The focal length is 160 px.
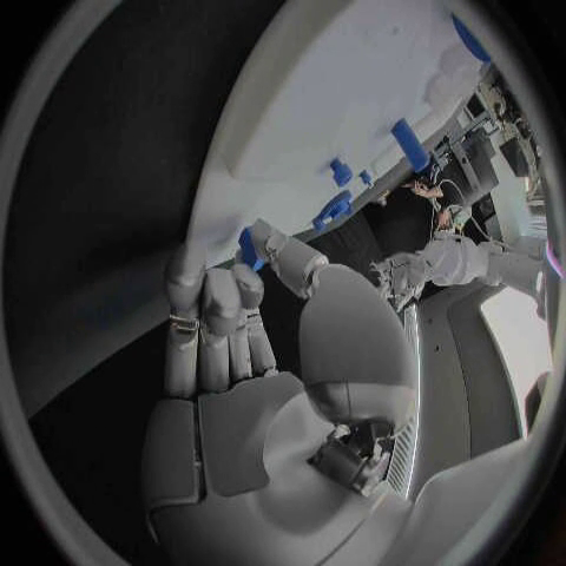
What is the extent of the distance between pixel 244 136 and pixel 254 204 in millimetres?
66

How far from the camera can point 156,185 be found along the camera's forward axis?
0.055 metres

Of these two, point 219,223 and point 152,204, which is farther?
point 219,223

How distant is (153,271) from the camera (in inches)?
4.00

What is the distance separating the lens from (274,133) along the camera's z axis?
5.0cm

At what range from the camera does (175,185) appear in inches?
2.49

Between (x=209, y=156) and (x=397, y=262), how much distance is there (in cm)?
41.1

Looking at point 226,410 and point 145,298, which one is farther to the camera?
point 145,298

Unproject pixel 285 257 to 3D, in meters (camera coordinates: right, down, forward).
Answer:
(0.004, -0.012, 0.091)

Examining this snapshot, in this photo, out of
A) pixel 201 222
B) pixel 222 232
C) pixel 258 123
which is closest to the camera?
pixel 258 123

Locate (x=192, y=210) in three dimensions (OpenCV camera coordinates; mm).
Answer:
(-52, -35, 84)

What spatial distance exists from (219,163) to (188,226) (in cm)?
4.7

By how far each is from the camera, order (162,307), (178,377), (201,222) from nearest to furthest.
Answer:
(178,377) → (201,222) → (162,307)

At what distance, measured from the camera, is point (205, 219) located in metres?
0.094

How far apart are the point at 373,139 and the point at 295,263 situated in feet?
0.362

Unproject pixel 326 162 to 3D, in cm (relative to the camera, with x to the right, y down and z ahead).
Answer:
(3.2, -6.5, 9.2)

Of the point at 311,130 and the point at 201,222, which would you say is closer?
the point at 311,130

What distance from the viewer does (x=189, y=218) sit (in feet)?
0.296

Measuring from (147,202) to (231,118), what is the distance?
0.166 ft

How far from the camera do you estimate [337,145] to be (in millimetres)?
80

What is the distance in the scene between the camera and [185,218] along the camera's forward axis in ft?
0.287

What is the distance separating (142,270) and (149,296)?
0.046 metres

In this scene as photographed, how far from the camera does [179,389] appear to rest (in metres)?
0.069
